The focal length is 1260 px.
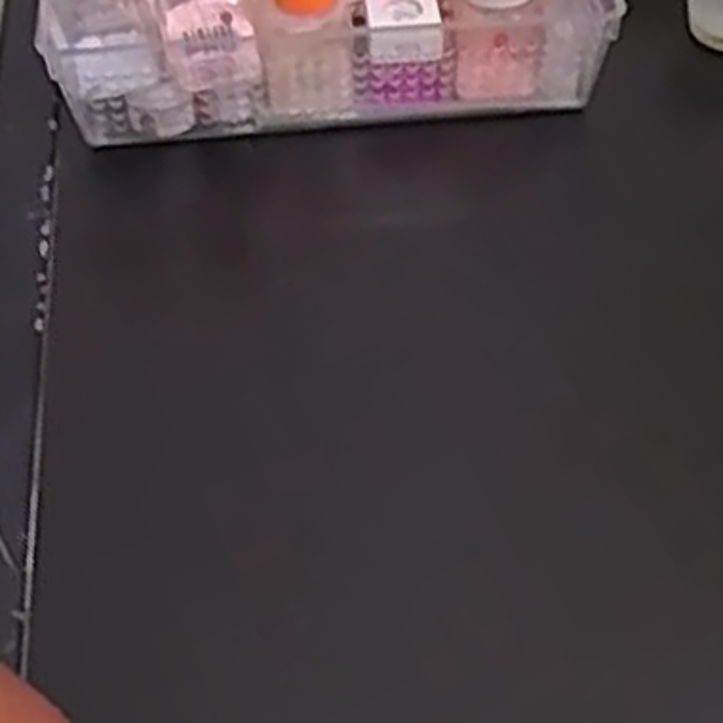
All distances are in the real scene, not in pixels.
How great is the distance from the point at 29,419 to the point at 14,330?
0.05 m

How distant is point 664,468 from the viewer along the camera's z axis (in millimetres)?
778

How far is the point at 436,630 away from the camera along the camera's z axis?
2.700ft

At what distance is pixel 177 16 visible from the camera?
555mm

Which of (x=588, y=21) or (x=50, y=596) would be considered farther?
(x=50, y=596)

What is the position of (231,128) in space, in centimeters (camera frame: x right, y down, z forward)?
(-6.1, -11.0, 59.7)

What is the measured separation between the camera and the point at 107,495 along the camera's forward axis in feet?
2.64

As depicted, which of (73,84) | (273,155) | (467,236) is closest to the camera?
(73,84)

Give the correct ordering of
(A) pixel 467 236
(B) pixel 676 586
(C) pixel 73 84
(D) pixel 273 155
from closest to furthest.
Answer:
(C) pixel 73 84
(D) pixel 273 155
(A) pixel 467 236
(B) pixel 676 586

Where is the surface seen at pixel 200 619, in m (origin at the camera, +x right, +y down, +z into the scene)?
(-0.101, 0.162, 0.825)

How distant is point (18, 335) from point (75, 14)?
15.5 cm

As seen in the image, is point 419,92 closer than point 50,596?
Yes

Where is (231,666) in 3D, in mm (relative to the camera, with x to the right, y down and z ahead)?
(-82, 194, 833)

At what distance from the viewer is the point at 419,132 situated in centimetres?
61.2

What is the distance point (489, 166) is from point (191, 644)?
37.6cm

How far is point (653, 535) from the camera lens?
79.5cm

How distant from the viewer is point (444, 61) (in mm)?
574

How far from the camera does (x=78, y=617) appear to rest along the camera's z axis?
0.84 metres

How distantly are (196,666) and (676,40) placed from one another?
1.605 ft

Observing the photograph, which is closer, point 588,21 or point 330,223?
point 588,21

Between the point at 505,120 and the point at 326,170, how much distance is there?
93 millimetres

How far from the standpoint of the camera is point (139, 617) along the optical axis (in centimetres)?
83.2

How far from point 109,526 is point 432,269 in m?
0.28
